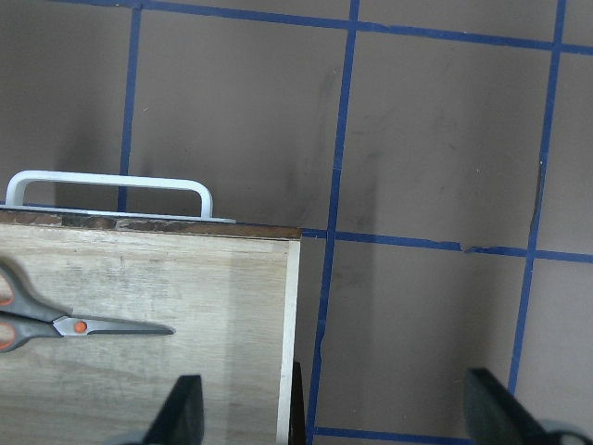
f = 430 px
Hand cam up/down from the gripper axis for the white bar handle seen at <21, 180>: up
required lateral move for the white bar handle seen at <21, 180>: left
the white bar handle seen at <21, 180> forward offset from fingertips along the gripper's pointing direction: 194 millimetres
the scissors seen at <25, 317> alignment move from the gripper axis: left: 252 millimetres, down: 46 millimetres
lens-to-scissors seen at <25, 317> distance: 374 millimetres
